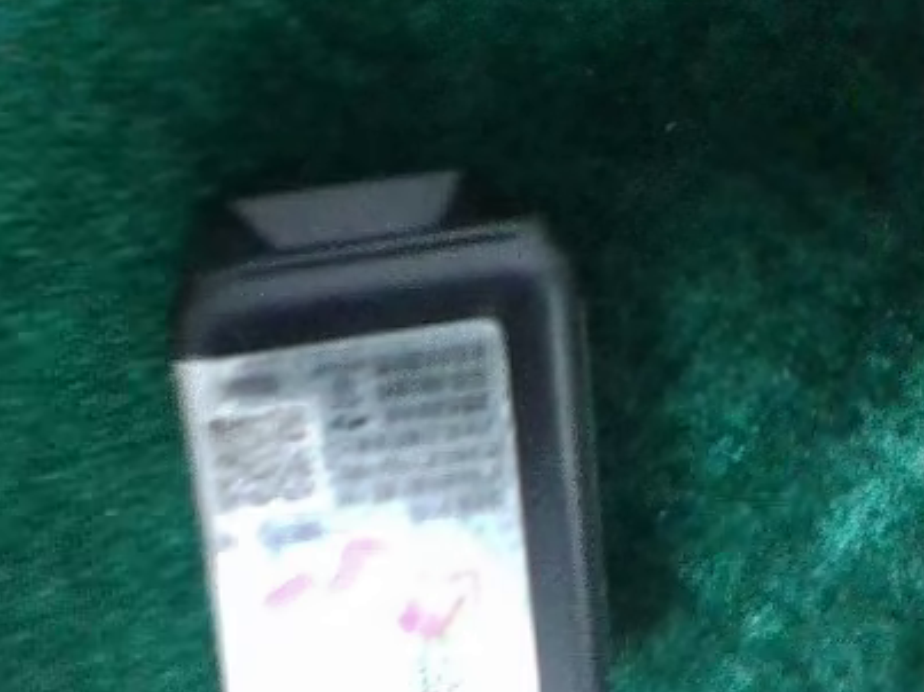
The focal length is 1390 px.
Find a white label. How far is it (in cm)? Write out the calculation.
Pixel: (354, 459)
Opposite edges: (219, 635), (528, 591)
Span in the image = √((528 - 219)² + (635 - 591)²) = 312 px
Actual span ≈ 3.2 cm
Depth = focal length × actual span / span in the image = 1390 × 3.2 / 312 = 14.3 cm
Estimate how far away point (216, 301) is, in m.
0.14
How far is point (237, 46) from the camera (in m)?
0.17
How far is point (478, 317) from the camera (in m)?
0.14
